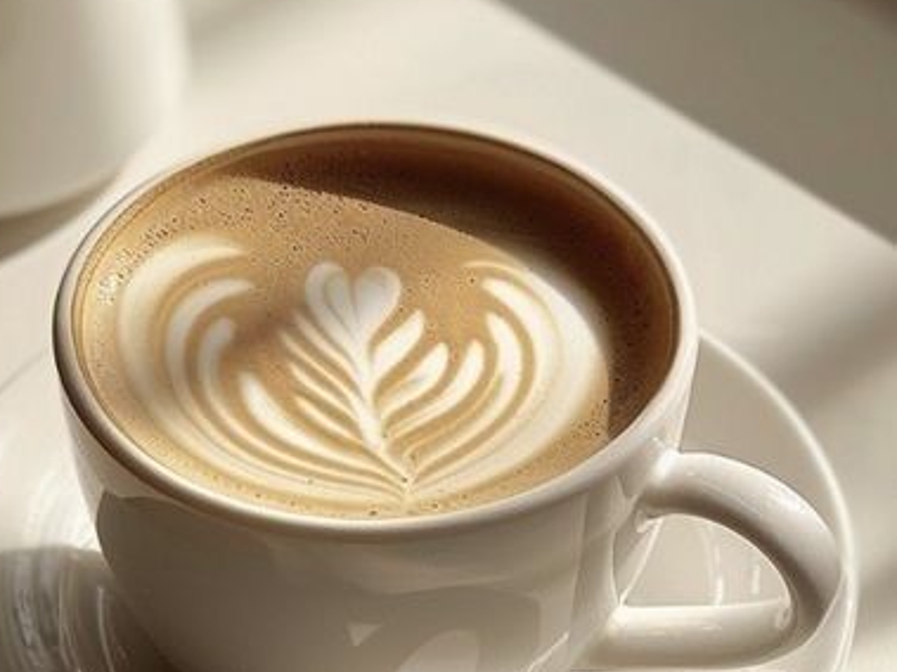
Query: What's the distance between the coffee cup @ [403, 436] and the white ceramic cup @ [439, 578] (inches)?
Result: approx. 1.3 in
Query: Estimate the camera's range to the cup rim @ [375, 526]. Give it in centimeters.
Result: approx. 56.5 cm
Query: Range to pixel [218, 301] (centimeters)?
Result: approx. 61.7 cm
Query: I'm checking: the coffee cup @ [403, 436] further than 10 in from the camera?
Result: yes
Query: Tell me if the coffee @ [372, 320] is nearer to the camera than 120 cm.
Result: yes
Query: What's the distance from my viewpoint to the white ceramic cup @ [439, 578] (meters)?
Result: approx. 0.571 m
